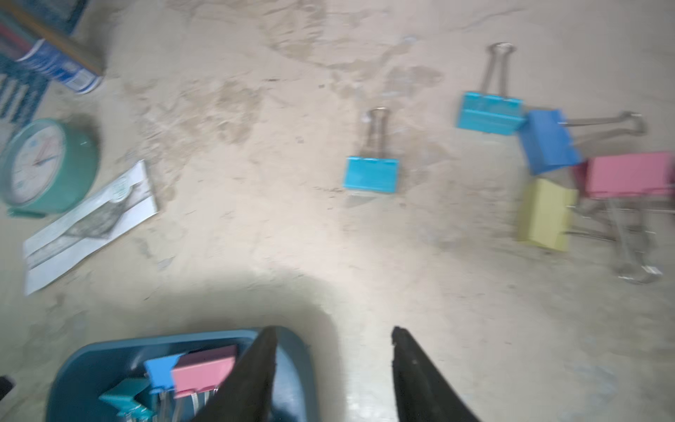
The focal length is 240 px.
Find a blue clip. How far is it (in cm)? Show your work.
Pixel: (552, 153)
Edges: (539, 110), (557, 168)
Size in the image = √((557 − 539)² + (168 − 110)²) = 61 px
Physical size ≈ 5.3 cm
Depth = focal length × physical size ÷ size in the image = 240 × 5.3 ÷ 61 = 20.9 cm
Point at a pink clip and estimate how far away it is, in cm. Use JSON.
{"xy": [200, 371], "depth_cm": 21.7}
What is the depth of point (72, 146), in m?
0.33
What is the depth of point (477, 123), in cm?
23.4
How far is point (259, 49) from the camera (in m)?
0.33
